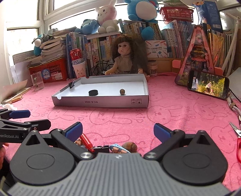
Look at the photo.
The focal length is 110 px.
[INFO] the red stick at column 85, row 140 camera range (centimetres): 16
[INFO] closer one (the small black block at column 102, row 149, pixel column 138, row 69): small black block at column 102, row 149
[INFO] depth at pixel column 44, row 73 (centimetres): 67
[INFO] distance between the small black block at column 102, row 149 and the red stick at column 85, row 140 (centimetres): 3
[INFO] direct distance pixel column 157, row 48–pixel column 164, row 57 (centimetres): 6
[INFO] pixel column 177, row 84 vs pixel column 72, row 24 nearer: pixel column 177, row 84
